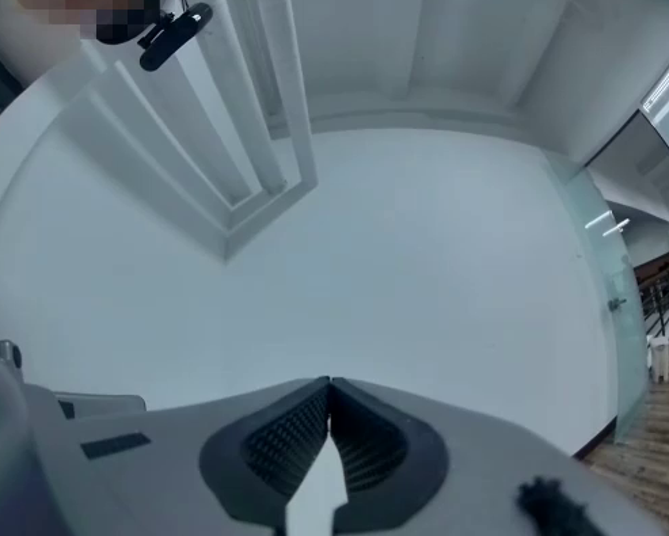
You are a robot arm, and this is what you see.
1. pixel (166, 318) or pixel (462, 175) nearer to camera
Pixel (166, 318), by the look of it.
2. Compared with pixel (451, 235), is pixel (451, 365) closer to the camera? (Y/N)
Y
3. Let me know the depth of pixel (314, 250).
Looks like 40.0 inches.
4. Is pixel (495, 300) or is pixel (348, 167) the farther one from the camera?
I'd go with pixel (348, 167).
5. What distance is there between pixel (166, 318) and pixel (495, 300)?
It comes to 57.0 inches.
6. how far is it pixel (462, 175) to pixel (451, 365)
About 44.5 inches.
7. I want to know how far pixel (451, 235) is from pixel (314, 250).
28.7 inches
